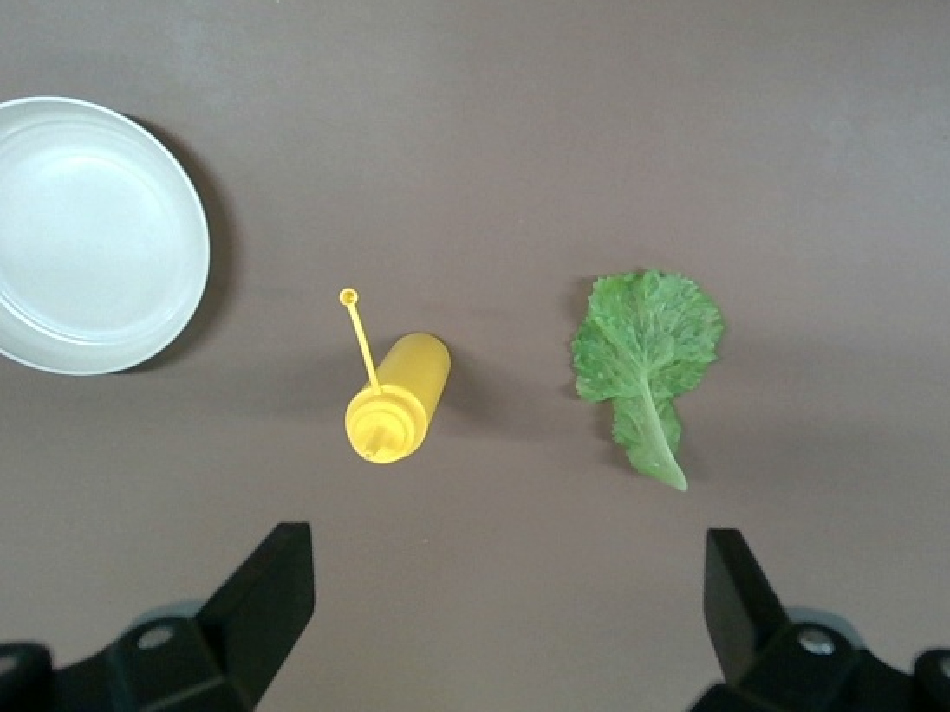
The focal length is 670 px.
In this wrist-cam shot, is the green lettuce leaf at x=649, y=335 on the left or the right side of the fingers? Right, that's it.
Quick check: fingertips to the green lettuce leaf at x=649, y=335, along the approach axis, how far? Around 0.352 metres to go.
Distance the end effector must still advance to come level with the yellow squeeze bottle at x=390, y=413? Close to 0.214 metres.
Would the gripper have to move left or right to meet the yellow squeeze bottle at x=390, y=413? The answer is left.
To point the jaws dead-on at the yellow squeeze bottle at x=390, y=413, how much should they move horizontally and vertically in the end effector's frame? It's 0.082 metres left and 0.029 metres down in the gripper's frame.
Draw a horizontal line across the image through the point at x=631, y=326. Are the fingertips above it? No.
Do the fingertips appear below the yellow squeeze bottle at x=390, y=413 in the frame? Yes.
